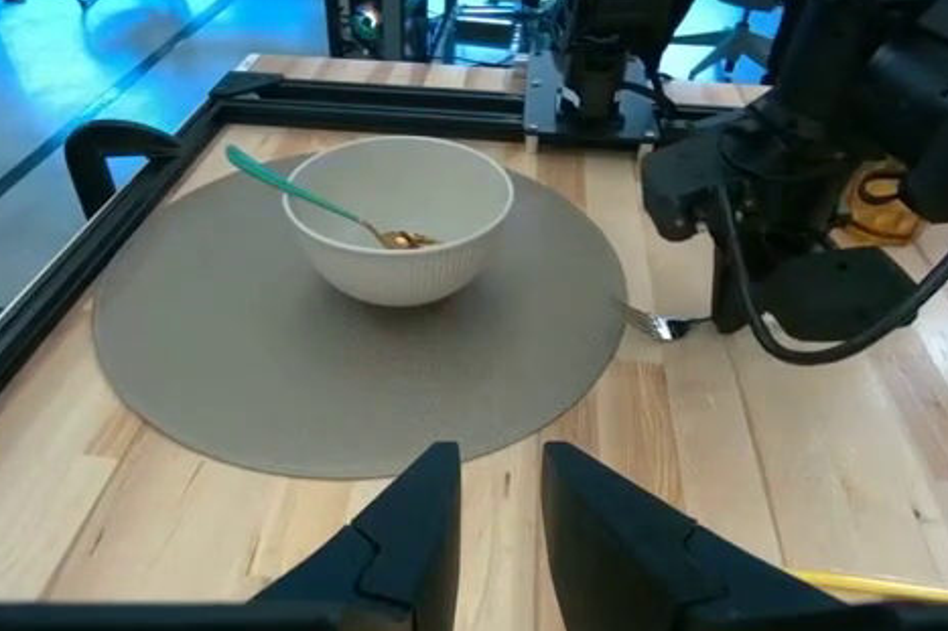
If only the left half of the picture were blacked out, would the fork @ (664, 327) be mostly blacked out too?

no

Relative to the spoon @ (275, 181), does the gripper go toward or away from it when sliding slightly right in the camera's view?

away from

Approaching the fork @ (664, 327) to sweep it over to the spoon @ (275, 181): come at it from the left or right, in camera terms?

right

